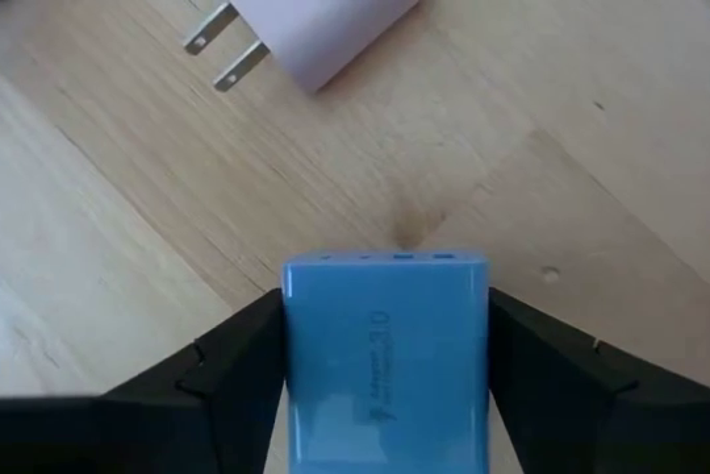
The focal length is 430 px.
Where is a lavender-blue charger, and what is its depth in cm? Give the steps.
Position in the image: (387, 361)
Opposite edges: (289, 362), (487, 362)
Apparent size = 487 - 289 = 198 px
Real size ≈ 4.1 cm
Depth = focal length · real size / apparent size = 430 · 4.1 / 198 = 8.9 cm
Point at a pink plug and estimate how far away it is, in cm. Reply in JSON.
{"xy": [304, 33], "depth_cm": 8.7}
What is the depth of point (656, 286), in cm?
10.5
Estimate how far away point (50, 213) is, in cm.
12.5
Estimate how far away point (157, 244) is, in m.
0.12
